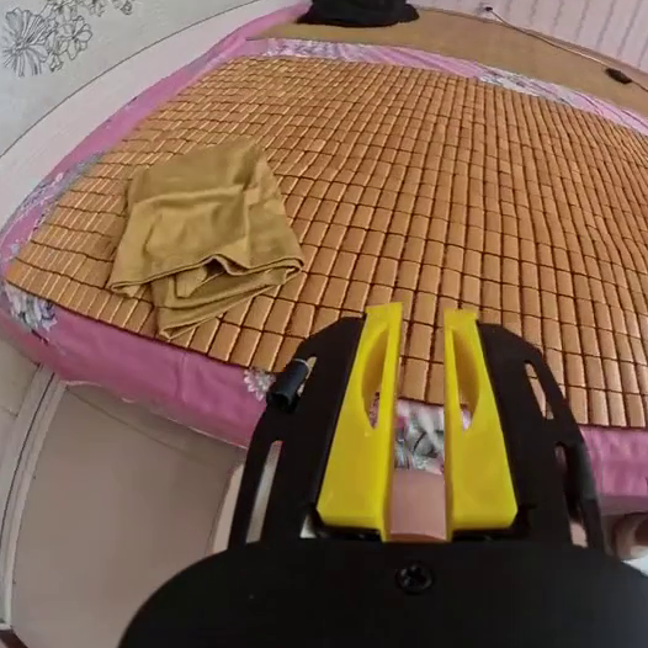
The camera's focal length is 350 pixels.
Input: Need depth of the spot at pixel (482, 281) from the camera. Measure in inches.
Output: 14.3in
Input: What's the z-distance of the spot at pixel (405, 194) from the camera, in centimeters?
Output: 44.8cm
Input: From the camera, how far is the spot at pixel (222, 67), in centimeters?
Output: 81.9cm
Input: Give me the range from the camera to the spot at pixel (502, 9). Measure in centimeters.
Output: 111.0cm
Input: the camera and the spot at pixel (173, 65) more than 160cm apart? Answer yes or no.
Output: no
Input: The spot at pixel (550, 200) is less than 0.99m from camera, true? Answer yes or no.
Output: yes
